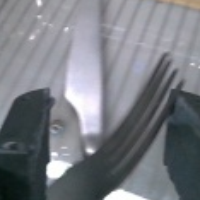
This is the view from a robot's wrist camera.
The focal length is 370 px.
**Question:** distance from camera to the spot at x=130, y=96?
**Answer:** roughly 0.215 m

**Question:** What depth would a depth sensor at the camera report for the silver metal utensil at x=86, y=67?
**Answer:** roughly 0.221 m

**Question:** What is the direct line distance between the silver metal utensil at x=86, y=67 and the dark metal fork at x=120, y=142?
**Answer:** roughly 0.051 m

**Question:** Say the depth of the spot at x=128, y=193.
**Answer:** roughly 0.186 m

**Question:** how much deeper in the frame is the spot at x=14, y=48 than the spot at x=98, y=127
**Answer:** roughly 0.031 m

**Question:** Depth of the dark metal fork at x=120, y=142 from the viewer?
**Answer:** roughly 0.199 m

